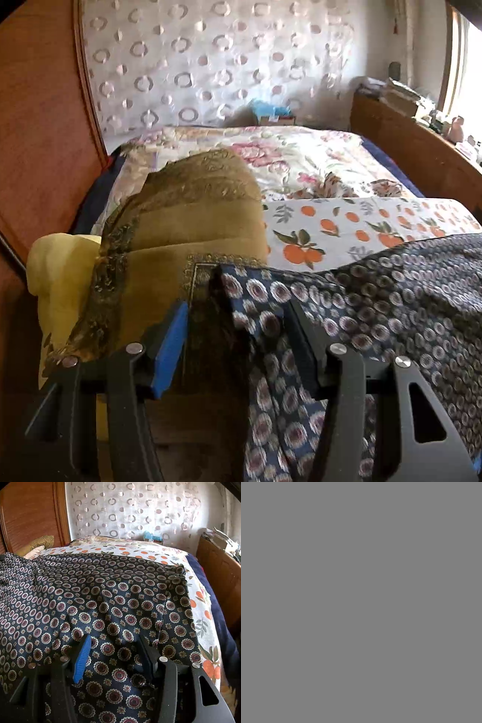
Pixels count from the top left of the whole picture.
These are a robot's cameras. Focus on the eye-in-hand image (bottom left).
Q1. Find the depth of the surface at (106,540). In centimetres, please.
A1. 127.0 centimetres

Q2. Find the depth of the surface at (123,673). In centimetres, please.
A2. 9.6 centimetres

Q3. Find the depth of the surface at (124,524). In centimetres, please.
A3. 162.5 centimetres

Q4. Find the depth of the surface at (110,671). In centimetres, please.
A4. 9.7 centimetres

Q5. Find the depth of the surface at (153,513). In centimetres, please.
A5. 136.8 centimetres

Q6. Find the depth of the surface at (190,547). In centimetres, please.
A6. 157.1 centimetres

